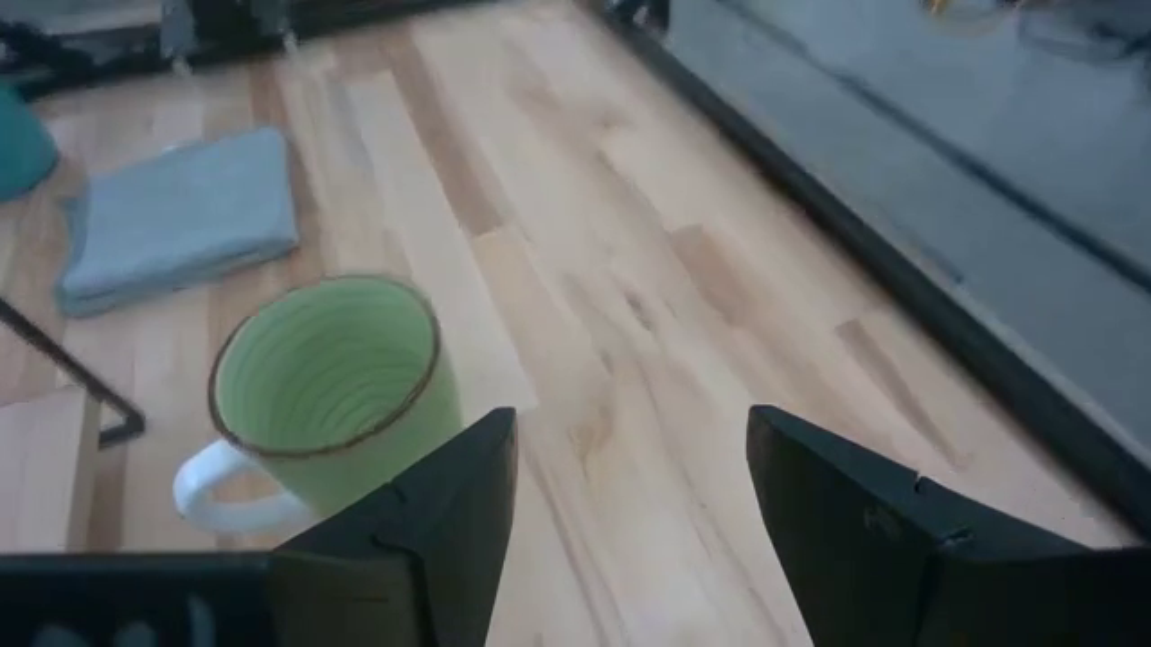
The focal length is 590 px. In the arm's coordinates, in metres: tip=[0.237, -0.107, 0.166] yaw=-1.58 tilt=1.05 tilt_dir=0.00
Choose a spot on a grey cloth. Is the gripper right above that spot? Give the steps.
Grey cloth: pixel (186, 216)
Spot straight below the gripper: (603, 641)
Error right in the image ≈ -0.293 m
Error up in the image ≈ 0.268 m
Image right, in the arm's axes = (cos(yaw), sin(yaw)) = (cos(-1.58), sin(-1.58)) = (-0.009, -1.000)
Image up, in the arm's axes = (-sin(yaw), cos(yaw)) = (1.000, -0.009)
Move = error right × image right + error up × image up = -0.293 × (-0.009, -1.000) + 0.268 × (1.000, -0.009) = (0.271, 0.291) m
Goal = tip + move = (0.237, -0.107) + (0.271, 0.291) = (0.508, 0.184) m
Length of the move = √(0.271² + 0.291²) = 0.398 m
Lined up (within 0.02 m)? 0.398 ≥ 0.02, so no
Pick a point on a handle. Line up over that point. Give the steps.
Handle: pixel (222, 460)
Spot straight below the gripper: (603, 641)
Error right in the image ≈ -0.147 m
Error up in the image ≈ 0.046 m
Image right, in the arm's axes = (cos(yaw), sin(yaw)) = (cos(-1.58), sin(-1.58)) = (-0.009, -1.000)
Image up, in the arm's axes = (-sin(yaw), cos(yaw)) = (1.000, -0.009)
Move = error right × image right + error up × image up = -0.147 × (-0.009, -1.000) + 0.046 × (1.000, -0.009) = (0.047, 0.147) m
Goal = tip + move = (0.237, -0.107) + (0.047, 0.147) = (0.284, 0.040) m
Length of the move = √(0.047² + 0.147²) = 0.154 m
Lined up before the move (within 0.02 m)? 0.154 ≥ 0.02, so no
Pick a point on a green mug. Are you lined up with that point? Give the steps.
Green mug: pixel (333, 401)
Spot straight below the gripper: (603, 641)
Error right in the image ≈ -0.128 m
Error up in the image ≈ 0.094 m
Image right, in the arm's axes = (cos(yaw), sin(yaw)) = (cos(-1.58), sin(-1.58)) = (-0.009, -1.000)
Image up, in the arm's axes = (-sin(yaw), cos(yaw)) = (1.000, -0.009)
Move = error right × image right + error up × image up = -0.128 × (-0.009, -1.000) + 0.094 × (1.000, -0.009) = (0.095, 0.127) m
Goal = tip + move = (0.237, -0.107) + (0.095, 0.127) = (0.332, 0.020) m
Length of the move = √(0.095² + 0.127²) = 0.159 m
Lined up (within 0.02 m)? 0.159 ≥ 0.02, so no
